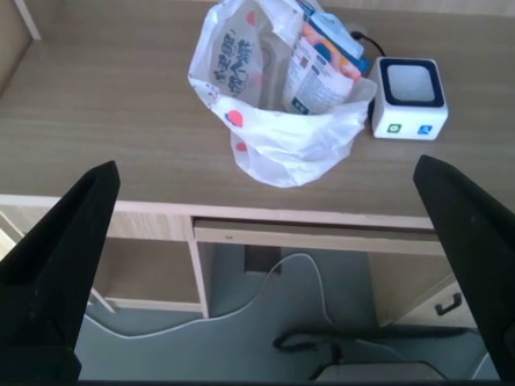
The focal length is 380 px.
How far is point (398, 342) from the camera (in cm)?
107.3
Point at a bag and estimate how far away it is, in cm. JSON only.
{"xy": [290, 146], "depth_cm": 47.6}
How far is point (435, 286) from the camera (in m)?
0.784
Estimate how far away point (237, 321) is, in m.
1.097
